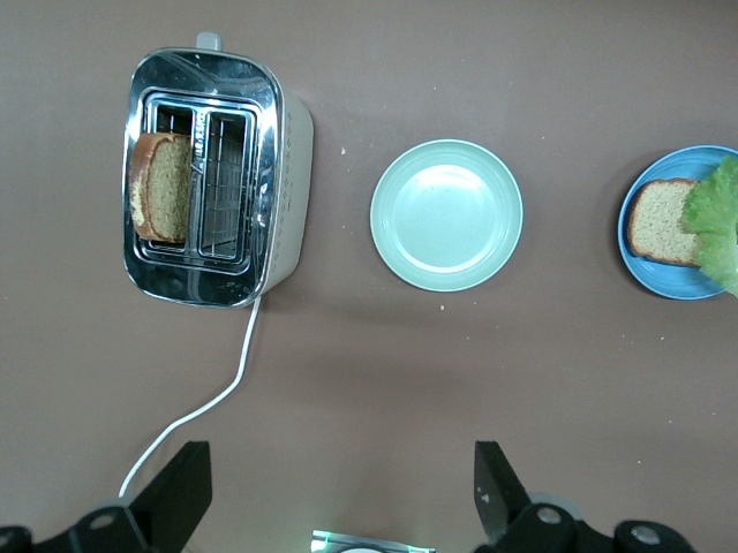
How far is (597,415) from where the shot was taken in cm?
64.9

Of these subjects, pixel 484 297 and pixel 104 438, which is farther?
pixel 104 438

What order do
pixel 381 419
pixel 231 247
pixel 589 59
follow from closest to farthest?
pixel 231 247 → pixel 589 59 → pixel 381 419

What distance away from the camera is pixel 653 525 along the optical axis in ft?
0.317

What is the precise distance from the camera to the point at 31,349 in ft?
2.211

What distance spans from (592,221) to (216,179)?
479 mm

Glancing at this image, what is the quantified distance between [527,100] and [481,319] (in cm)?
29.7

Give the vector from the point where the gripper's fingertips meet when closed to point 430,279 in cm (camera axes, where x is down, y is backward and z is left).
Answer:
(-6.5, -44.6, -8.9)

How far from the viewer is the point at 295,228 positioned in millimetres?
552

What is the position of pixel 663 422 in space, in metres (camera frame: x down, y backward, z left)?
(0.206, -0.646, -0.425)

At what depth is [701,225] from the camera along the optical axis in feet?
1.833

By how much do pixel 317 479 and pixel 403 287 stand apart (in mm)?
332

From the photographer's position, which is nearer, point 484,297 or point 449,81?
point 449,81

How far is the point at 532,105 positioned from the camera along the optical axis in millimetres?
576

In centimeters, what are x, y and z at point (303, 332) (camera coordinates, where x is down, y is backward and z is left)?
(7.4, -64.7, 10.0)

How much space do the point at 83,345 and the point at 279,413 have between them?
1.027 ft

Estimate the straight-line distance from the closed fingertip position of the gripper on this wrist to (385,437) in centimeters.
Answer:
53.7

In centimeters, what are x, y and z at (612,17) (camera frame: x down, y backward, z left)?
(-32.9, -55.2, -30.0)

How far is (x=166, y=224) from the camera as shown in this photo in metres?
0.427

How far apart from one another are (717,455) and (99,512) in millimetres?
816

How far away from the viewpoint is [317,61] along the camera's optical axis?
57.8 centimetres

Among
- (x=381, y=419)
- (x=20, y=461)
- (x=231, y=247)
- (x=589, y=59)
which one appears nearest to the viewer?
(x=231, y=247)

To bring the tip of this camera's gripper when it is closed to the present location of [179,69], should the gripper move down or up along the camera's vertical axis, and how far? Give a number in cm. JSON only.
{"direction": "up", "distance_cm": 26.1}

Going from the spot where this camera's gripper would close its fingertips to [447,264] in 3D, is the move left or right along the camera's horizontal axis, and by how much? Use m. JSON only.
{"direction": "right", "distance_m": 0.113}

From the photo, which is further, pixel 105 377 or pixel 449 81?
pixel 105 377

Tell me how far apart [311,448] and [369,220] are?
1.173 feet

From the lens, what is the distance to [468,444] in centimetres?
66.8
